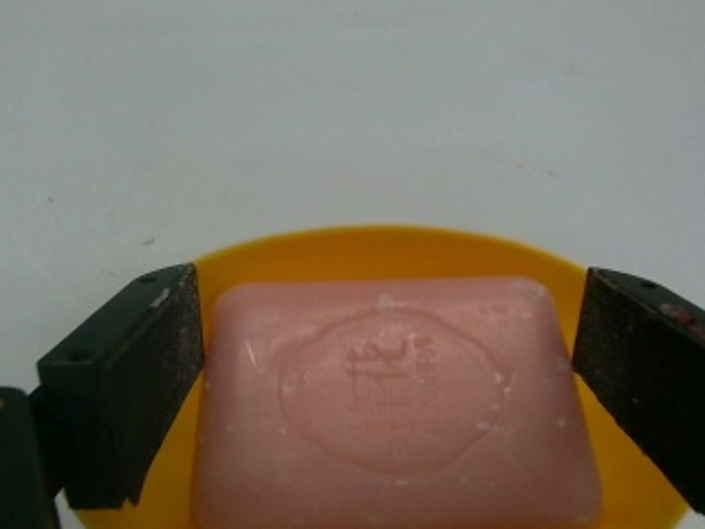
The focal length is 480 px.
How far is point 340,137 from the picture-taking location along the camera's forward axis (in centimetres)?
19.6

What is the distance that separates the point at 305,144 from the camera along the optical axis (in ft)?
0.634

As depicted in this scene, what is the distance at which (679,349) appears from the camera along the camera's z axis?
7.2cm

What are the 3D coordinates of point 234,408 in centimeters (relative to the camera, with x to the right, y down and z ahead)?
(-2.0, 2.5, 8.1)

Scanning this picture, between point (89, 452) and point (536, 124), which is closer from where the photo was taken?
point (89, 452)

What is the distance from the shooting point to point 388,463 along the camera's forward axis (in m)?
0.077

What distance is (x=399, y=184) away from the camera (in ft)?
0.612

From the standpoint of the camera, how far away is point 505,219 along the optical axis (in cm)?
18.1

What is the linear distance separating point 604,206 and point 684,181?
0.039m

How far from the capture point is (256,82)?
0.688ft

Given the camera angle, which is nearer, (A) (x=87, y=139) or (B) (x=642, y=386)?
(B) (x=642, y=386)

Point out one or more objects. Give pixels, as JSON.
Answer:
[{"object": "shallow orange dish", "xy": [382, 252]}]

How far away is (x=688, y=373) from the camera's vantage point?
0.232ft

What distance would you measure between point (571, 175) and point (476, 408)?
0.474 ft

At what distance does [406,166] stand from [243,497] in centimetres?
14.4

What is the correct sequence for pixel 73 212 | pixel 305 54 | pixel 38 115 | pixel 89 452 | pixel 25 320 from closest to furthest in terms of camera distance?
pixel 89 452 → pixel 25 320 → pixel 73 212 → pixel 38 115 → pixel 305 54

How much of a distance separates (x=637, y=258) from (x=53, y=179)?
220 mm

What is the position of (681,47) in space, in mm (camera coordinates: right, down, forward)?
(163, -108, 239)
